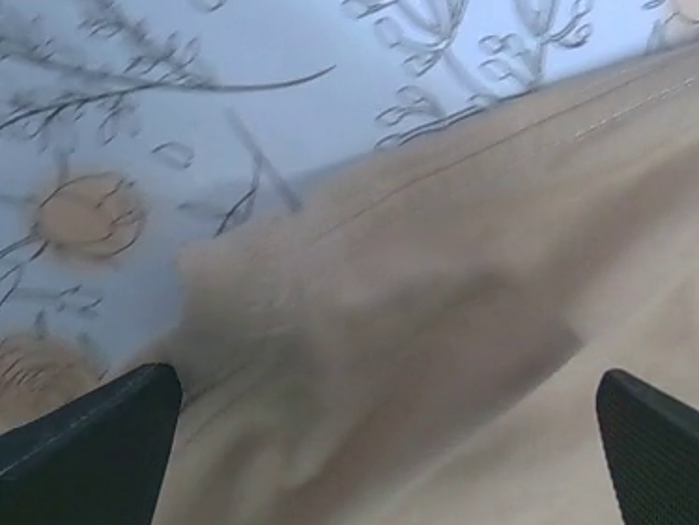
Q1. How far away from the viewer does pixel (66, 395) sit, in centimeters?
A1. 15.2

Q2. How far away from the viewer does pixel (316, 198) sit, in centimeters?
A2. 15.1

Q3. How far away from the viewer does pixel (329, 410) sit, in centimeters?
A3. 16.2

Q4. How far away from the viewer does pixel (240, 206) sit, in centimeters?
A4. 14.9

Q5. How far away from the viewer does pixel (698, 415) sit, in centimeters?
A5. 11.0

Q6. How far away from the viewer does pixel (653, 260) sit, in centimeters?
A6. 16.9

